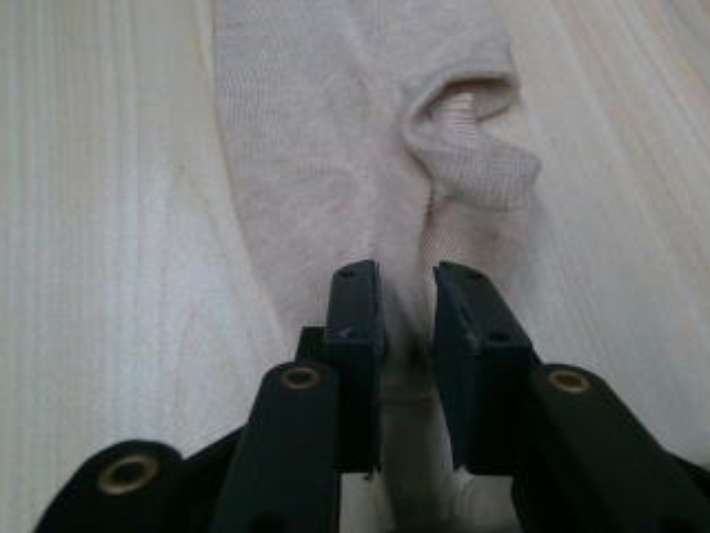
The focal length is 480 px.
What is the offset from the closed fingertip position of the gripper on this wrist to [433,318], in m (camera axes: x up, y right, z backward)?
(-0.004, 0.006, 0.016)

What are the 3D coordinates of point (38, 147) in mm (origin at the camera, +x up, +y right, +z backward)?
(33, -87, -132)

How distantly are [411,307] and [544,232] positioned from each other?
0.048m

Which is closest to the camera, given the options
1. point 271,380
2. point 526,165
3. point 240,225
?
point 271,380

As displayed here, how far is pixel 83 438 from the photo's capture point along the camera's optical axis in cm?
10.6

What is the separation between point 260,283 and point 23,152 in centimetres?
7.8

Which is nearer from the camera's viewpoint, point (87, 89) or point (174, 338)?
point (174, 338)

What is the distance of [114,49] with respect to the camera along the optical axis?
0.144 m

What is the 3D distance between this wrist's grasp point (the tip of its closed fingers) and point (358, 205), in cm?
2.7

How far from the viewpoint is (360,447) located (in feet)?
0.238

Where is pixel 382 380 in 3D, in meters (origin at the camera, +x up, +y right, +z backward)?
(-0.022, 0.005, -0.092)

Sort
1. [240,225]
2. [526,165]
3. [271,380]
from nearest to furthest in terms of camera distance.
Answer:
[271,380] < [526,165] < [240,225]

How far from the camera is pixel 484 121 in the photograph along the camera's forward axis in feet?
0.439

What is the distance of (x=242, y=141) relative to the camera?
13.2cm

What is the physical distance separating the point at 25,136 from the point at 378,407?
0.126 m

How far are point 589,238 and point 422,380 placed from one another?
0.062 metres

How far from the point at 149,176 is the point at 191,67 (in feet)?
0.121

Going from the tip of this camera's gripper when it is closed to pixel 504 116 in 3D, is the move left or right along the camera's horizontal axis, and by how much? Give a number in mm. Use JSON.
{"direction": "right", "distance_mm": 32}

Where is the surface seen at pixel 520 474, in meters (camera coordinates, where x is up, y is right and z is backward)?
(-0.031, 0.025, -0.071)

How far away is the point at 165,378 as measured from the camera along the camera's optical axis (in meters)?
0.111

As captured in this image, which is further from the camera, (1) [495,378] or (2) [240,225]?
(2) [240,225]

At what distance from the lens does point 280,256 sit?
0.395 ft

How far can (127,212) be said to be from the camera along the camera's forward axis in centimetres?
12.5

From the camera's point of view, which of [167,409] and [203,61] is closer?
[167,409]

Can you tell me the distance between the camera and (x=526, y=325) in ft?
0.374

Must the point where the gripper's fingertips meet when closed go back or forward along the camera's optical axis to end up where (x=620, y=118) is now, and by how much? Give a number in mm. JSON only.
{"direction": "forward", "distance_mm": 21}
